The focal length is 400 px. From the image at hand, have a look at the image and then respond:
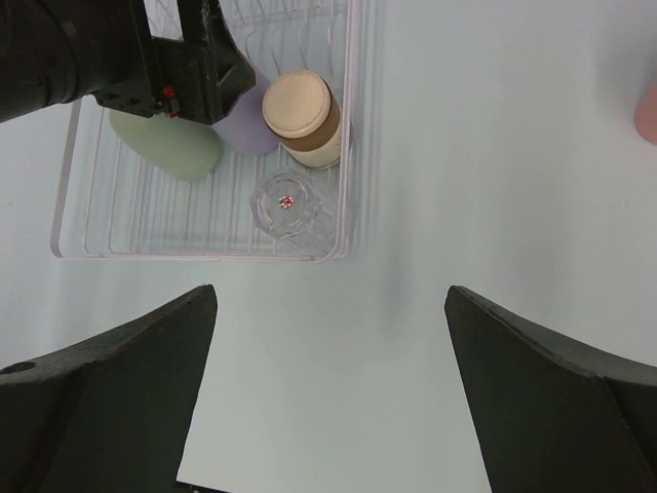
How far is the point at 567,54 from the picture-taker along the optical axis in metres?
0.409

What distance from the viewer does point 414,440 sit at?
0.393 meters

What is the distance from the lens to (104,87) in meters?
0.266

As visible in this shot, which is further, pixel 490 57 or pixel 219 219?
pixel 219 219

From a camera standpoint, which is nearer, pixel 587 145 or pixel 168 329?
pixel 168 329

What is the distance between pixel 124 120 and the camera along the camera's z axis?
14.97 inches

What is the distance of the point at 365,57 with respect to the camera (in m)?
0.469

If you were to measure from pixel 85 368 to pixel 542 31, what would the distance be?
50.4cm

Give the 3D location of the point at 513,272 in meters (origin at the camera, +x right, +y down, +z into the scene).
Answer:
(0.177, 0.023, 0.392)

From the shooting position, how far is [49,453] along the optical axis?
6.5cm

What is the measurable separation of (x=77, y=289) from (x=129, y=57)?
395mm

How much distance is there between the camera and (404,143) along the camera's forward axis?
0.441 m

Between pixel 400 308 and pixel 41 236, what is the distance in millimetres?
506

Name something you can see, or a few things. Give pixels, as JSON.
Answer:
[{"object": "dish rack", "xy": [205, 254]}]

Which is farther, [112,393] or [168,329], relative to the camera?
[168,329]

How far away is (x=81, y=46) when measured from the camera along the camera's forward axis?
21.6 cm

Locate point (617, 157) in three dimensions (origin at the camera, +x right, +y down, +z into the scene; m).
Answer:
(0.274, -0.088, 0.382)

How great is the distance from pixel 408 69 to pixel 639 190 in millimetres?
264
